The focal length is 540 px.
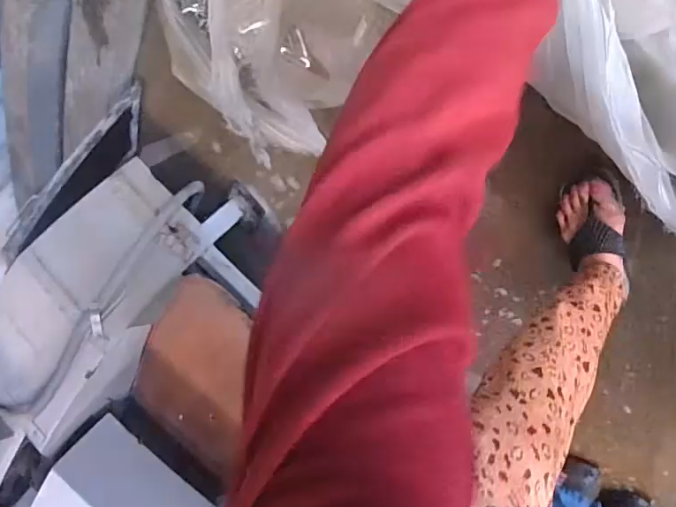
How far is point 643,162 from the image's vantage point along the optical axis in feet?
1.480

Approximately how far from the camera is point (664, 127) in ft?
1.672

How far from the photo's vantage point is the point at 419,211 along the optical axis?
20.6 centimetres

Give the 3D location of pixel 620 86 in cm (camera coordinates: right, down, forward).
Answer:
(24.3, -16.2, 43.1)

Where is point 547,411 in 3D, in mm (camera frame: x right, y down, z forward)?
(189, 146, 457)

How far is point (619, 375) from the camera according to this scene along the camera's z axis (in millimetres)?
871

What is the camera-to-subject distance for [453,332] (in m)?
0.172

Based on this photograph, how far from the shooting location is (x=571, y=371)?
51.5 cm

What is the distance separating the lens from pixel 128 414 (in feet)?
4.328

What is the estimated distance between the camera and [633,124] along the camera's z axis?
446mm

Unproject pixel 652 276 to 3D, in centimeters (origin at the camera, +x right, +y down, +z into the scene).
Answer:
(46.0, 2.5, 70.6)

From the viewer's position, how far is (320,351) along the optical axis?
0.552 ft
